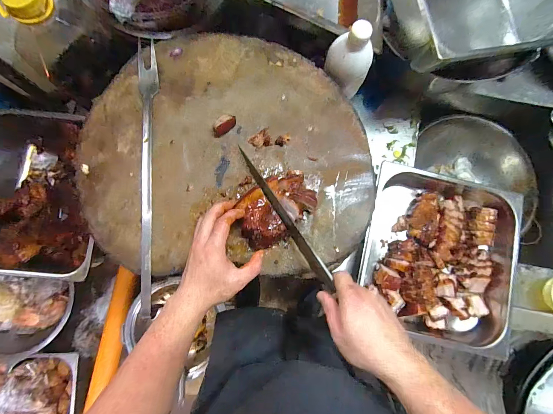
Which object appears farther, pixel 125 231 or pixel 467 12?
pixel 467 12

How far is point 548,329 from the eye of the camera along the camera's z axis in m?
0.933

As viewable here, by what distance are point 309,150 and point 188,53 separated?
0.273m

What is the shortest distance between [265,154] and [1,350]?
59.52 inches

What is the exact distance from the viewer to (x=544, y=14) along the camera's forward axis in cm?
56.0

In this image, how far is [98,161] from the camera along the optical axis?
0.467m

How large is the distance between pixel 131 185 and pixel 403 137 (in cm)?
60.7

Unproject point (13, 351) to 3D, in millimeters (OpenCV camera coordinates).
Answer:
(-1103, 607, 1207)

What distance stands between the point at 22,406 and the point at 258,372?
49.49 inches

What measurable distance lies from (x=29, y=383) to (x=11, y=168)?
0.951m

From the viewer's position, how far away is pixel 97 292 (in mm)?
1278

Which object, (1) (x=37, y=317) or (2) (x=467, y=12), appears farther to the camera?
(1) (x=37, y=317)

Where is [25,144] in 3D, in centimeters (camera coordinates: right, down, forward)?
(-56.7, -14.1, 65.0)

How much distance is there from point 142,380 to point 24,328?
4.255ft

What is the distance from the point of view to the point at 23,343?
4.027 ft

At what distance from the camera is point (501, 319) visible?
1.971ft

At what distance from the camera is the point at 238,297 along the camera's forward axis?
1.292 m

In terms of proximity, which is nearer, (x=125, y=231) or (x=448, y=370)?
(x=125, y=231)

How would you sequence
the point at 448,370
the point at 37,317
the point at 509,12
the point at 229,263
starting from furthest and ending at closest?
the point at 37,317, the point at 448,370, the point at 509,12, the point at 229,263

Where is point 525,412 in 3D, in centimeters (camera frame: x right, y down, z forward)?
(54.5, 45.1, 63.2)

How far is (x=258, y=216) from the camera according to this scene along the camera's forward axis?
43.0 cm

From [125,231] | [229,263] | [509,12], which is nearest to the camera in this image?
[229,263]

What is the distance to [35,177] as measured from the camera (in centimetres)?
66.0
